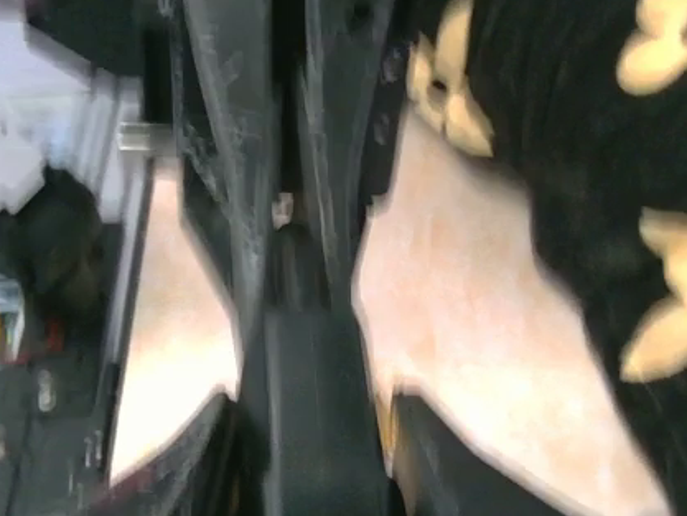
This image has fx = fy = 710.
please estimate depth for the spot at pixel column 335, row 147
5.9 inches
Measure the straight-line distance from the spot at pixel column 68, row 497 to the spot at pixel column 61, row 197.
8.5 inches
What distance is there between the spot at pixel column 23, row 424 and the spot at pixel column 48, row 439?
1.0 inches
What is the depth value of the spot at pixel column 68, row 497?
19.9 inches
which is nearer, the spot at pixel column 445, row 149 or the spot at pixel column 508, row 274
the spot at pixel column 508, row 274
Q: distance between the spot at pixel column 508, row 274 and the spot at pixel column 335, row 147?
19.1 inches
